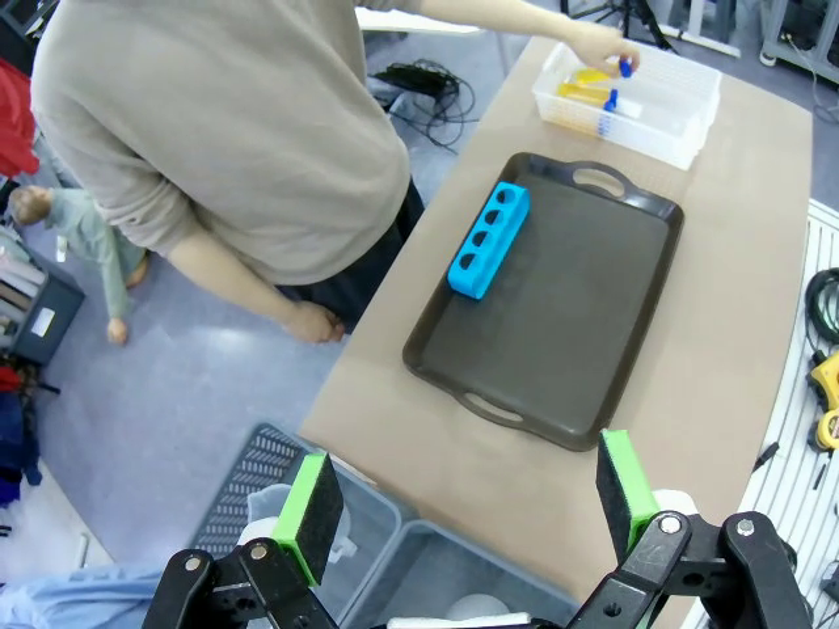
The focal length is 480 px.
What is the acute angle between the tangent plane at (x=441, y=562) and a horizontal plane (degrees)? 2°
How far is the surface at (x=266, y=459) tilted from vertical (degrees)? 2°
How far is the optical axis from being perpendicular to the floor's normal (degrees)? 64°
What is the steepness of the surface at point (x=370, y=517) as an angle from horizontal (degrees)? 1°
